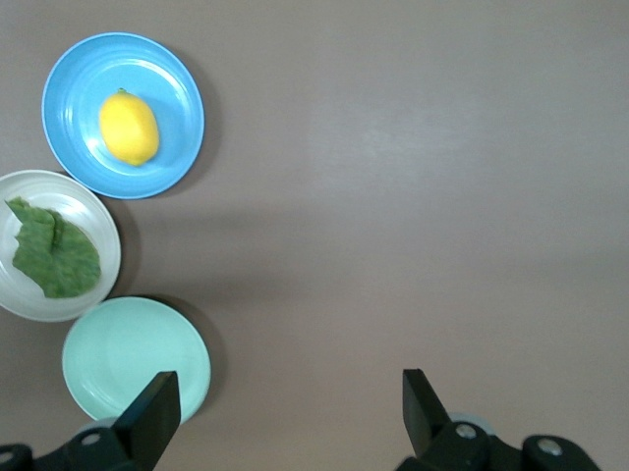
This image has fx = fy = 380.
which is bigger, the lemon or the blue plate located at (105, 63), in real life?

The blue plate

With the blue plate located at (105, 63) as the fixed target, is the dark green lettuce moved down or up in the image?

Up

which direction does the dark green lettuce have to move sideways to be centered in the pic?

Right

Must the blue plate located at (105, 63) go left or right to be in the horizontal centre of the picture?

Right

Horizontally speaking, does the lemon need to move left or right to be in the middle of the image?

Right

